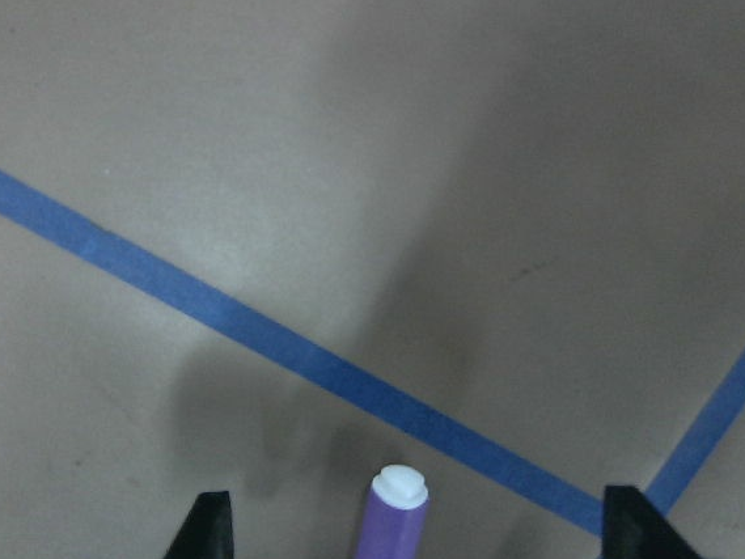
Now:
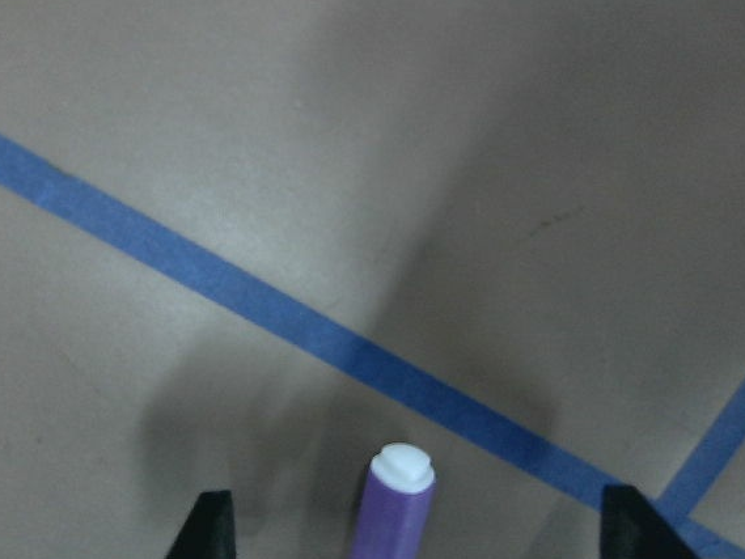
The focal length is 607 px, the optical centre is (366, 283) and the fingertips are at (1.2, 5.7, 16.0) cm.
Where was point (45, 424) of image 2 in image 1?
[84, 449]
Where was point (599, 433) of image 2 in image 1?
[575, 456]
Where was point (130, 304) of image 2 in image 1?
[160, 343]
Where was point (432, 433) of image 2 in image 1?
[426, 455]
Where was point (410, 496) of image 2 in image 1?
[406, 512]
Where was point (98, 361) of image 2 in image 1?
[132, 394]
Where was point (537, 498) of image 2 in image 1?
[521, 512]
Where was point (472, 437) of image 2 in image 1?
[461, 459]
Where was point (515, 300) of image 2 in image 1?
[498, 338]
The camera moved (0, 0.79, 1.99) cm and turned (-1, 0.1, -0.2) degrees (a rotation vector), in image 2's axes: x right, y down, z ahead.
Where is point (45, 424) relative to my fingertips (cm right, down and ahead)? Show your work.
Same point in image 1: (84, 449)
Lens distortion: small
Corrected for the turn = (84, 449) rotated by (1, -0.1, 0.2) degrees = (83, 437)
Shift in x = 83 - 45 = 38 px
Pixels from centre = 83 - 366 = -283 px
Depth = (focal length * move right - pixels from centre * move ahead) / shift = (607 * 0 - (-283) * 1.99) / 38 = (0 - (-563.17)) / 38 = 563.17 / 38 = 14.8 cm
Right of the camera = (x - centre x) * depth / focal length = (45 - 366) * 14.8 / 607 = -7.8 cm
Down from the camera = (y - centre y) * depth / focal length = (424 - 283) * 14.8 / 607 = 3.4 cm
Offset = (right, down, depth) - fingertips = (-7.8, 3.4, 14.8) - (1.2, 5.7, 16.0) = (-9.0, -2.3, -1.2) cm
Between the fingers? no
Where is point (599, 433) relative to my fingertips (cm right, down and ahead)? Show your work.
Same point in image 1: (575, 456)
Lens distortion: small
Corrected for the turn = (575, 456) rotated by (1, -0.1, 0.2) degrees = (572, 445)
Shift in x = 572 - 599 = -27 px
Pixels from centre = 572 - 366 = 206 px
Depth = (focal length * move right - pixels from centre * move ahead) / shift = (607 * 0 - 206 * 1.99) / (-27) = (0 - 409.94) / (-27) = -409.94 / (-27) = 15.2 cm
Right of the camera = (x - centre x) * depth / focal length = (599 - 366) * 15.2 / 607 = 5.8 cm
Down from the camera = (y - centre y) * depth / focal length = (433 - 283) * 15.2 / 607 = 3.8 cm
Offset = (right, down, depth) - fingertips = (5.8, 3.8, 15.2) - (1.2, 5.7, 16.0) = (4.6, -1.9, -0.8) cm
Between the fingers? no
